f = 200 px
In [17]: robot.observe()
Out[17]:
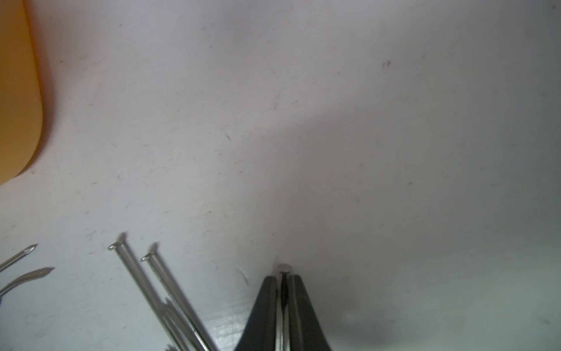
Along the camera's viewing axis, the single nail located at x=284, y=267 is 3.8 inches out.
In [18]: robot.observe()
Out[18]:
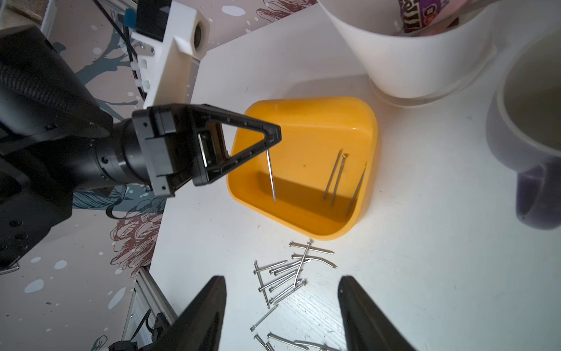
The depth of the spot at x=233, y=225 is 16.6 inches.
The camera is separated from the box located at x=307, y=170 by 12.9 inches.
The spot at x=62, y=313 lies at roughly 22.3 inches from the camera.
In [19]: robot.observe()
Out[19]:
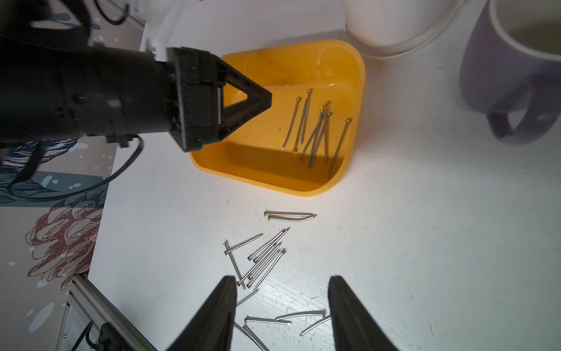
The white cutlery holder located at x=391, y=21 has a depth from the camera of 7.8 inches.
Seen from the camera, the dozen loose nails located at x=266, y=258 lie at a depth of 11.3 inches.
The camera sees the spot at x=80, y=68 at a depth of 4.4 inches.
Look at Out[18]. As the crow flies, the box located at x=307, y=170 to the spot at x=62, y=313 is 31.9 inches.
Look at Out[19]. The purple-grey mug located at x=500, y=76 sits 5.4 inches from the camera.
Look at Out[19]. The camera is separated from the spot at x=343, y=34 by 11.0 inches.
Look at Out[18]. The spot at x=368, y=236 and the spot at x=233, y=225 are 10.7 inches apart.
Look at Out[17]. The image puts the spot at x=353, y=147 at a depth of 3.7 inches.
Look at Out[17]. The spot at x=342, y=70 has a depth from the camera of 3.8 inches.
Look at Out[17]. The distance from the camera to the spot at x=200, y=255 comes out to 4.0 inches.
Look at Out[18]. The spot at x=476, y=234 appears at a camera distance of 7.7 inches.
